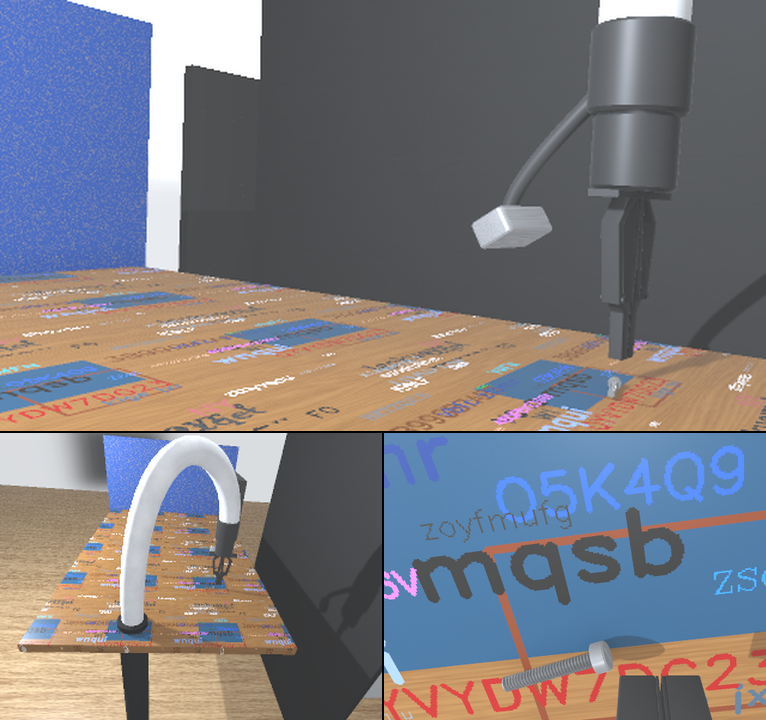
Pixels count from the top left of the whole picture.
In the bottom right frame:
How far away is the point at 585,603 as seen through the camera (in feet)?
0.416

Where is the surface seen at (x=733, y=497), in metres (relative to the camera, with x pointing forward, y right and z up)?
(0.105, 0.041, 0.020)

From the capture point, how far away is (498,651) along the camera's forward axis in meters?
0.140

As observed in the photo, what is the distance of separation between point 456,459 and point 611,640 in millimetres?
69

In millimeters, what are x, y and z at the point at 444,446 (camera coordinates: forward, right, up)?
(106, -31, 31)

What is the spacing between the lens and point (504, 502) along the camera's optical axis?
0.112 metres

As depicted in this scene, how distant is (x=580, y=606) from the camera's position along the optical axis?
0.419ft

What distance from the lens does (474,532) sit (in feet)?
0.386

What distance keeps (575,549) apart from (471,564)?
3.0 cm

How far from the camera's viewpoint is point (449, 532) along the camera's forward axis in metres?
0.118

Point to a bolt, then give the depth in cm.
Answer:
(557, 669), 13.3 cm

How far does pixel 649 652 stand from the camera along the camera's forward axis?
0.443 feet

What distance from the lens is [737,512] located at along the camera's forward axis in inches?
4.21
